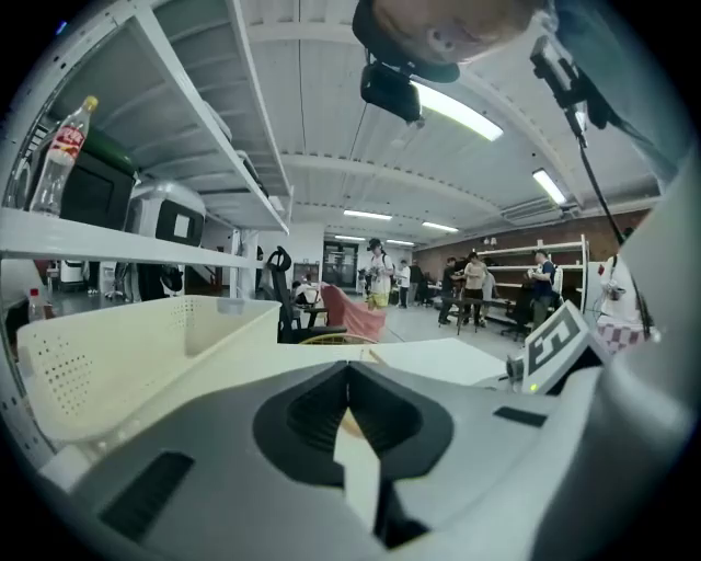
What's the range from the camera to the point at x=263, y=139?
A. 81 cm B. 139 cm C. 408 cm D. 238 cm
A
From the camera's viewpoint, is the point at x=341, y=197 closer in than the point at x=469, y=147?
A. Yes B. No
B
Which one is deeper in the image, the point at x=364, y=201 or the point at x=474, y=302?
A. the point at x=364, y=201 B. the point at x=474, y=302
A
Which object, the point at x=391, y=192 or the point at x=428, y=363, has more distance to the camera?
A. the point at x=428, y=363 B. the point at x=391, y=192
B
